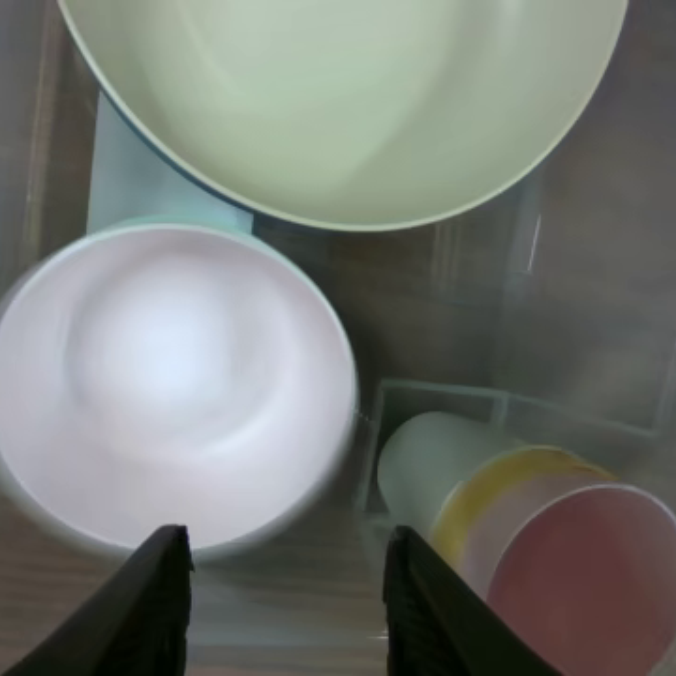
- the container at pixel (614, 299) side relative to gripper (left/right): right
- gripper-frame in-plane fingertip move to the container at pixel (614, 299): right: 0.17 m and down: 0.05 m
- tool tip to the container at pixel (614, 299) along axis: 0.23 m
